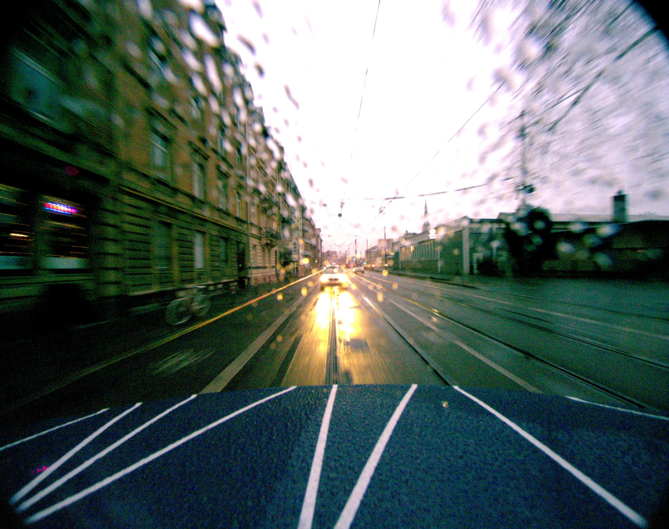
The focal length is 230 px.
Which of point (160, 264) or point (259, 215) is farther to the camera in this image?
point (259, 215)

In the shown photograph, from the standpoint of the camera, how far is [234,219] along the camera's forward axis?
16001mm

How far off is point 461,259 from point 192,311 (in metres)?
24.9

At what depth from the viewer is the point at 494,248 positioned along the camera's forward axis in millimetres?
24153

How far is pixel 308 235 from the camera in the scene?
2357 inches

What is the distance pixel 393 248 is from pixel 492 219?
2899cm

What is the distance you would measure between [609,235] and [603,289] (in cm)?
900

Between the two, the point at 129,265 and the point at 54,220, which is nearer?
the point at 54,220

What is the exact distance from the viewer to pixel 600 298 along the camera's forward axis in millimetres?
8625

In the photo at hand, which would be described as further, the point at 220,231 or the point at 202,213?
the point at 220,231

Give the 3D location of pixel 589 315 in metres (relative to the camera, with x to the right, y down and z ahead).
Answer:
(7.16, 1.35, 6.63)

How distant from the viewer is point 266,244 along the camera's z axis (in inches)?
858

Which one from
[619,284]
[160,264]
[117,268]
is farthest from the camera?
[619,284]

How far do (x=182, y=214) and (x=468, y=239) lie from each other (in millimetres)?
23922

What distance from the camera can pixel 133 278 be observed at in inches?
312

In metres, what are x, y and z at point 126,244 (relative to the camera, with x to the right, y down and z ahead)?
(-6.85, -0.72, 7.68)

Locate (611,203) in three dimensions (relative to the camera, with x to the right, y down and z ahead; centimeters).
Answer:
(2201, -507, 1875)

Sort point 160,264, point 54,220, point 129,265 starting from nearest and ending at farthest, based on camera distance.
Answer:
point 54,220 < point 129,265 < point 160,264

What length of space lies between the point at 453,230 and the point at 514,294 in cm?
1723

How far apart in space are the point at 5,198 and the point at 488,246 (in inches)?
1216

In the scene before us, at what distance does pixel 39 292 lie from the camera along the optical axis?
5.56 metres

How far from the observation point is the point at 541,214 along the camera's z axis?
16.9 meters

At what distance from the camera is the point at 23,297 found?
5.23 metres
